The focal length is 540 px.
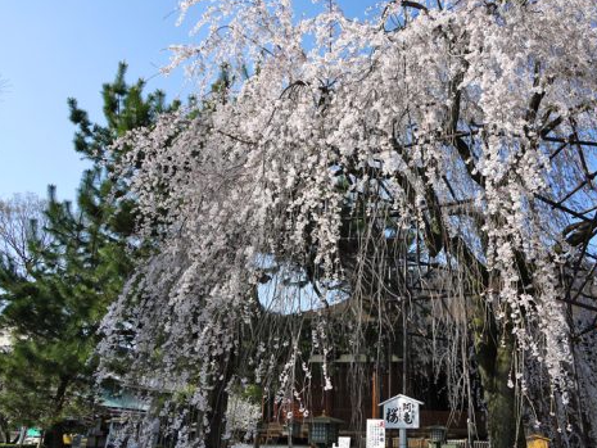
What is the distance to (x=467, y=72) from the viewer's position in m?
4.81

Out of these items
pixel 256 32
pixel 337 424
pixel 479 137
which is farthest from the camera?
pixel 337 424

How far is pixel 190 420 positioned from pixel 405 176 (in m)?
4.30

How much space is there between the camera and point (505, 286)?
464 cm

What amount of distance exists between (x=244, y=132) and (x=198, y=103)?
4.18 ft

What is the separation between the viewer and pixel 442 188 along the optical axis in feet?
17.8

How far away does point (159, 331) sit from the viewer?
636 cm

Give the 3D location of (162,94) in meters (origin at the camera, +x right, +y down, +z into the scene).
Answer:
(-2.98, -2.85, 12.22)

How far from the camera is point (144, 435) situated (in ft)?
19.9

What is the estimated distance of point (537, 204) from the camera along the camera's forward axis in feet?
17.0

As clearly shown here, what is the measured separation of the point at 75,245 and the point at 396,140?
28.4 ft

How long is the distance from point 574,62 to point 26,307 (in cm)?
1025

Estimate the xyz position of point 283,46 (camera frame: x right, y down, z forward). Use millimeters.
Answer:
(-164, -1985, 6129)

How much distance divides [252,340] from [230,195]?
62.0 inches

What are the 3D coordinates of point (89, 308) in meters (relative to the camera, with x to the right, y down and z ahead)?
(-3.89, 1.59, 10.29)

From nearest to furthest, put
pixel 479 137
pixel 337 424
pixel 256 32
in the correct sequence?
pixel 479 137 < pixel 256 32 < pixel 337 424

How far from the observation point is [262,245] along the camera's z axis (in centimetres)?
546

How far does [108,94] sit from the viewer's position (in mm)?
12321

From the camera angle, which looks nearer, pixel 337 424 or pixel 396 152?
pixel 396 152

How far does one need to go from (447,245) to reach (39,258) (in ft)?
31.4

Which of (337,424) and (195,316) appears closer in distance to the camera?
(195,316)

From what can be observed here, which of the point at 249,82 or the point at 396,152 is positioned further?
the point at 249,82

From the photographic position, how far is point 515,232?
4432 mm
